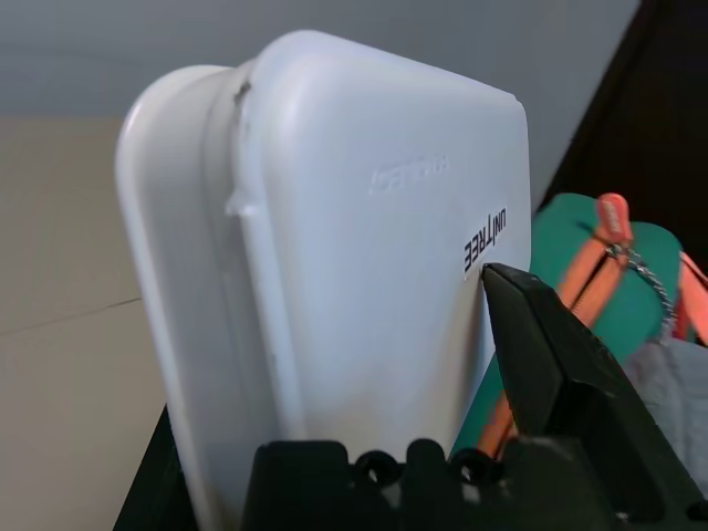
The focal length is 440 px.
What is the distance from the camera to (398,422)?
0.09 metres

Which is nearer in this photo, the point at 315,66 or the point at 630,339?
the point at 315,66

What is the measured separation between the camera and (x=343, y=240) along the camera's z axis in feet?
0.22

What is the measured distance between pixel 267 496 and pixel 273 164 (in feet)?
0.14

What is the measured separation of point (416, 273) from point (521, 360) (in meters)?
0.03

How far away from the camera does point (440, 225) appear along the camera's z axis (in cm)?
9.8

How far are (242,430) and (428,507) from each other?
1.15 inches

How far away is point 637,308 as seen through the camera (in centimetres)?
21.2

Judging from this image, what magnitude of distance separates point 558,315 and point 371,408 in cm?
4.4

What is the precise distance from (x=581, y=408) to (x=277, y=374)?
53mm

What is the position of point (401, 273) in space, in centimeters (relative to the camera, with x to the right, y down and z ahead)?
(0.9, 0.1, 8.3)

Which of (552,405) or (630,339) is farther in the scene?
(630,339)

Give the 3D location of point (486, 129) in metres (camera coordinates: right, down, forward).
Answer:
(0.038, -0.040, 0.127)

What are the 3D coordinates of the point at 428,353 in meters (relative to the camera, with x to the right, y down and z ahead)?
(0.016, 0.019, 0.096)

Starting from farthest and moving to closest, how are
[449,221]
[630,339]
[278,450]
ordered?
[630,339] → [449,221] → [278,450]

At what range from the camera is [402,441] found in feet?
0.28

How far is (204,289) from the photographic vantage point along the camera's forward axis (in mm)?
63

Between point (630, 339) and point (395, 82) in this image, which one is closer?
point (395, 82)

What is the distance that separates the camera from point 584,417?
0.07m

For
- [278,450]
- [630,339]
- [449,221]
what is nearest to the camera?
[278,450]

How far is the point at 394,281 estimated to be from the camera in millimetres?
81

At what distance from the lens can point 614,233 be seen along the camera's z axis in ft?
0.74

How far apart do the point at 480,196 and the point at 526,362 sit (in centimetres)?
5.2
